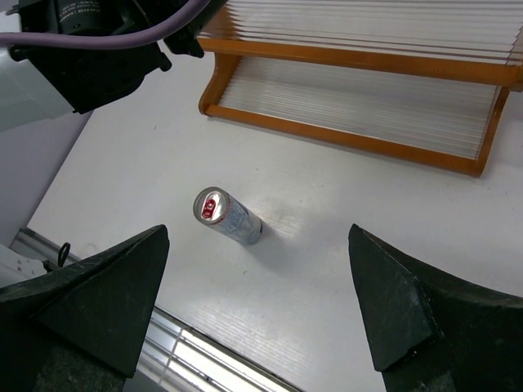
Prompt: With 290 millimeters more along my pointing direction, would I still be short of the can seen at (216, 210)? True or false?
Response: False

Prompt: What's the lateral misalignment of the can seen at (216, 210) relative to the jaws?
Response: Left: 0.062 meters

